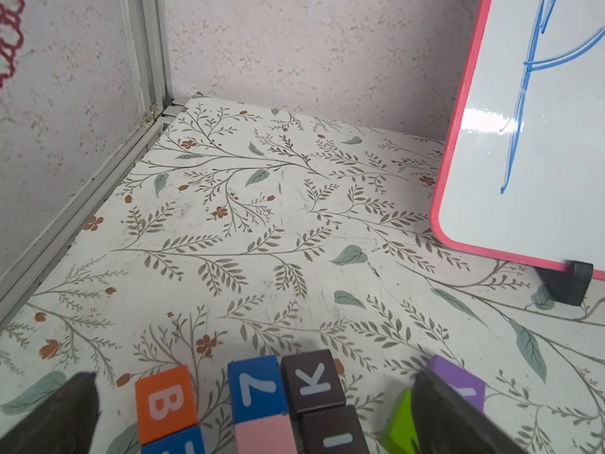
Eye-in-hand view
[request] Which way — right or left — should the gripper move to line up with the green block @ (x=399, y=441)?
[reply] right
[request] To steer the gripper away from the green block @ (x=399, y=441), which vertical direction in the image is correct?
[reply] up
